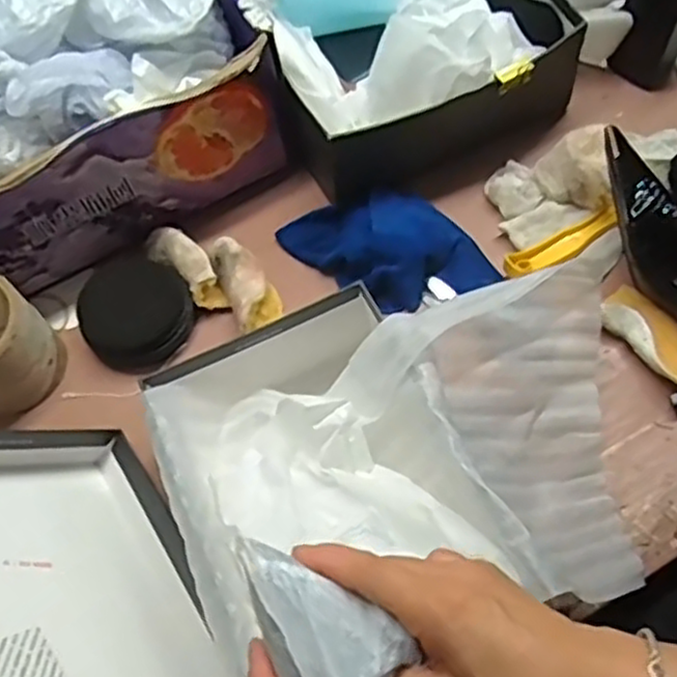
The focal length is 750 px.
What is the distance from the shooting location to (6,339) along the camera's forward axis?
0.58 m

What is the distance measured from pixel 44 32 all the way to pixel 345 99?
237 mm

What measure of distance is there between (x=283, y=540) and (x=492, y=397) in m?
0.18

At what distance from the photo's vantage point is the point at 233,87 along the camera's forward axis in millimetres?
620

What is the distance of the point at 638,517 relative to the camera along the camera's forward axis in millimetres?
530

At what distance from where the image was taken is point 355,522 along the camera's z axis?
517 millimetres

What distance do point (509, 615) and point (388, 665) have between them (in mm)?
59

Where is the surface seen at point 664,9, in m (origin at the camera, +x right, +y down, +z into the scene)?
(0.288, -0.287, 0.661)

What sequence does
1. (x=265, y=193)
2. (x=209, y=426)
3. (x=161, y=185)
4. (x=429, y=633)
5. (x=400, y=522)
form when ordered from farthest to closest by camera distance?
1. (x=265, y=193)
2. (x=161, y=185)
3. (x=209, y=426)
4. (x=400, y=522)
5. (x=429, y=633)

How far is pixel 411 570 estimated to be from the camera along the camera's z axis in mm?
337

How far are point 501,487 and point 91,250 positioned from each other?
405 millimetres

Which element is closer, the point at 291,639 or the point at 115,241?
the point at 291,639

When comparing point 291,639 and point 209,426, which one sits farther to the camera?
point 209,426

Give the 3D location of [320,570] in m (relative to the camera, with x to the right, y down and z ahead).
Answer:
(-0.008, 0.110, 0.347)

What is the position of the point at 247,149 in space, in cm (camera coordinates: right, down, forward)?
(-7.7, -16.2, 67.8)

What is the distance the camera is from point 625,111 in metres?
0.72

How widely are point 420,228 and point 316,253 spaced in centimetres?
9.7

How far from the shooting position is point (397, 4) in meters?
0.73

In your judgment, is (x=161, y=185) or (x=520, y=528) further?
(x=161, y=185)

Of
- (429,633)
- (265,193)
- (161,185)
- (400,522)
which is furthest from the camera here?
(265,193)

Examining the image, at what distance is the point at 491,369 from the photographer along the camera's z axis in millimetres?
537

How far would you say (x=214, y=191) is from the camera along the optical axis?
2.298ft

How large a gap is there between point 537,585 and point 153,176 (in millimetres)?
445
